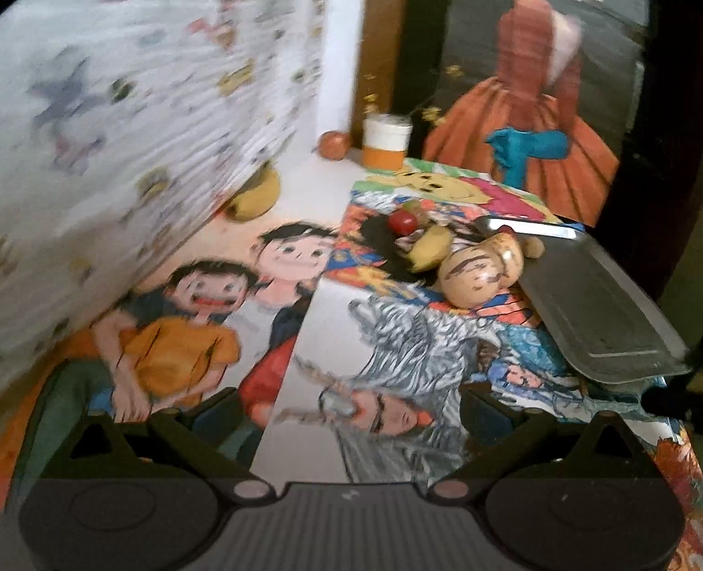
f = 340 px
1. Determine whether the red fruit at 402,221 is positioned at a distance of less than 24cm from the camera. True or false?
False.
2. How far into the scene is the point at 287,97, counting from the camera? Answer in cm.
39.4cm.
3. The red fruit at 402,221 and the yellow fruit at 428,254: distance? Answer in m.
0.079m.
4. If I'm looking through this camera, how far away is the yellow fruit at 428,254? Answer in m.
0.303m.
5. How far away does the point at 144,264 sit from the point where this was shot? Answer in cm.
21.7cm.
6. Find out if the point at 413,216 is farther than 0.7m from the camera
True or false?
False.
